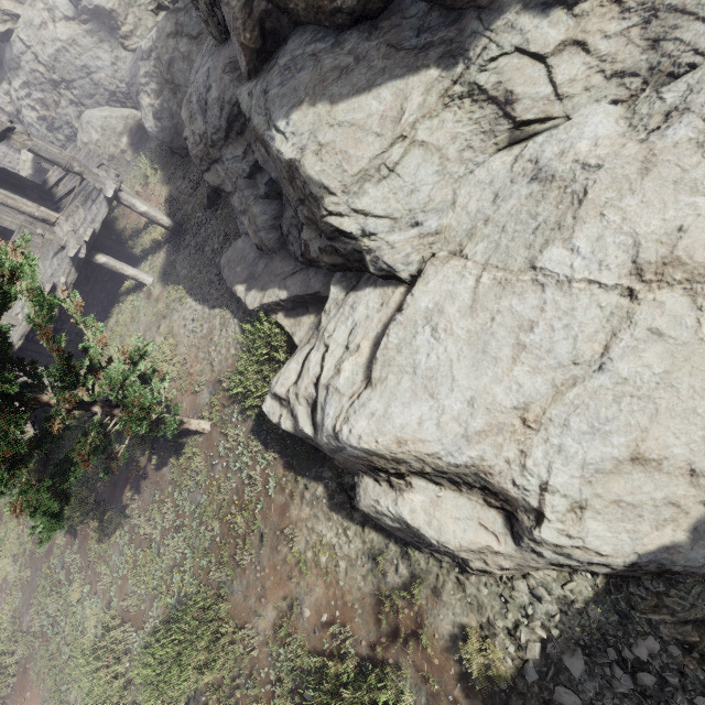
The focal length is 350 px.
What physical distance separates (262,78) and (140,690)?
38.1ft

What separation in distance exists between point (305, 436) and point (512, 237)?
4.16 meters

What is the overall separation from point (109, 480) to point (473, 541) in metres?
11.1

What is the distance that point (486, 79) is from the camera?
4453 mm

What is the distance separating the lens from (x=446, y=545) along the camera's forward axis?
14.7 ft

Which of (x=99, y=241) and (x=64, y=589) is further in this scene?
(x=99, y=241)

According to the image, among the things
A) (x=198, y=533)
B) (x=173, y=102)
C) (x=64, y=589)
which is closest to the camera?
(x=198, y=533)

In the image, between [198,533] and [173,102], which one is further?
[173,102]

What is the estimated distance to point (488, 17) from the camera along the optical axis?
4.28 meters

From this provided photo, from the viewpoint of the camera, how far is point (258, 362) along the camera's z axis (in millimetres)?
8117

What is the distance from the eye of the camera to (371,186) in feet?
15.8

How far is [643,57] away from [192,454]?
34.7 feet

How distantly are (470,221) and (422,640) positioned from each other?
578 cm

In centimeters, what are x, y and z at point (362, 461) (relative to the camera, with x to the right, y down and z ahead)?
(14, 144, 468)

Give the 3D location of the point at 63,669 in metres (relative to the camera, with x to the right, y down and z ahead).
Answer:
(-7.62, 8.35, 9.29)

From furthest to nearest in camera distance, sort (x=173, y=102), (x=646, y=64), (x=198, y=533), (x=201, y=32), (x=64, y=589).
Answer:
(x=173, y=102) > (x=201, y=32) > (x=64, y=589) > (x=198, y=533) > (x=646, y=64)

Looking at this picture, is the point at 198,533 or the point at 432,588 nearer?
the point at 432,588

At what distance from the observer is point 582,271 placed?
12.0 ft

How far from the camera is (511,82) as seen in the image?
435 centimetres

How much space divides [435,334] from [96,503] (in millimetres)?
12060

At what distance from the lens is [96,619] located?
8.57 meters

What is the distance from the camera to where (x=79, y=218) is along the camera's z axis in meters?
12.3

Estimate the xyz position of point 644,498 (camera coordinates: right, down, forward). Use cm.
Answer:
(300, 150, 361)
